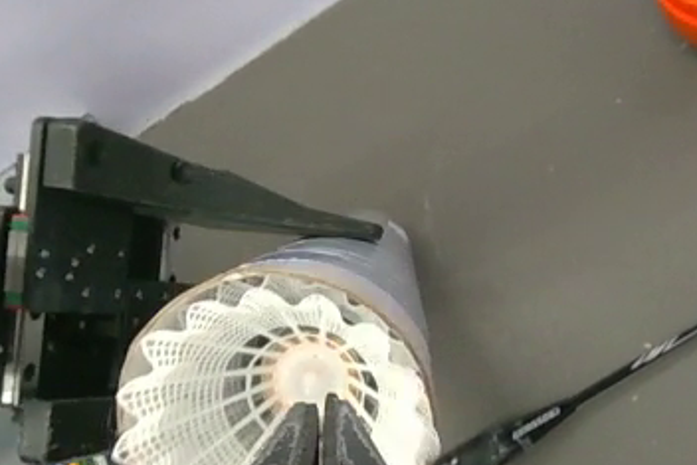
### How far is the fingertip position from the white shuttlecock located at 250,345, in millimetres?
approximately 34 millimetres

